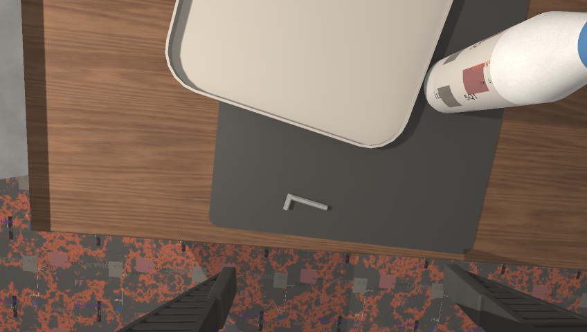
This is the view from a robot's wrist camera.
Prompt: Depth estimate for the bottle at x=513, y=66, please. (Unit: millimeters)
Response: roughly 149 millimeters

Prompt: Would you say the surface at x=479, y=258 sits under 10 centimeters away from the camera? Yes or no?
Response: no

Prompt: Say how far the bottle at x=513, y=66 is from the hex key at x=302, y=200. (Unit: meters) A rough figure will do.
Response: roughly 0.18 meters

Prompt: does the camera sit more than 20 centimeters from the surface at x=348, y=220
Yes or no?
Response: yes

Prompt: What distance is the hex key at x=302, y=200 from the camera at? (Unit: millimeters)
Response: roughly 249 millimeters

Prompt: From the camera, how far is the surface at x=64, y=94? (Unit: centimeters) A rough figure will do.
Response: roughly 24 centimeters

